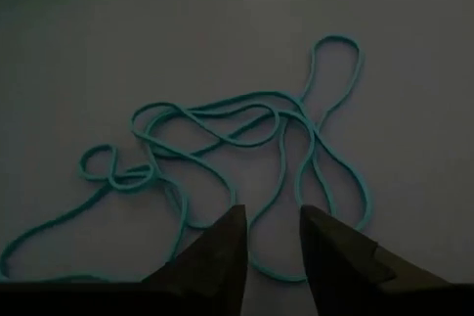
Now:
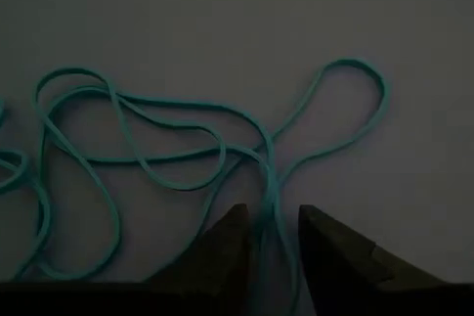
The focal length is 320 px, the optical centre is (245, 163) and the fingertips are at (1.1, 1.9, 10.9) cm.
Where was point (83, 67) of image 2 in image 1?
[159, 99]
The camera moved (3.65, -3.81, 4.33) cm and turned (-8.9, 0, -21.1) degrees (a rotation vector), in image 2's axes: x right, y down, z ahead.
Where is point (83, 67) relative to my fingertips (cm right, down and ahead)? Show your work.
Same point in image 1: (159, 99)
Lens distortion: small
Corrected for the turn = (159, 99) rotated by (8.9, 0, 21.1) degrees = (194, 18)
Disparity in x = 194 - 83 = 111 px
Pixels from centre = 194 - 245 = -51 px
Depth = (focal length · move right - pixels from centre · move ahead) / disparity = (320 · 3.65 - (-51) · 4.33) / 111 = (1168 - (-220.83)) / 111 = 1388.83 / 111 = 12.5 cm
Right of the camera = (x - centre x) · depth / focal length = (83 - 245) · 12.5 / 320 = -6.3 cm
Down from the camera = (y - centre y) · depth / focal length = (67 - 163) · 12.5 / 320 = -3.8 cm
From the fingertips = (right, down, depth) - fingertips = (-6.3, -3.8, 12.5) - (1.1, 1.9, 10.9) = (-7.4, -5.7, 1.6) cm
Between the fingers? no
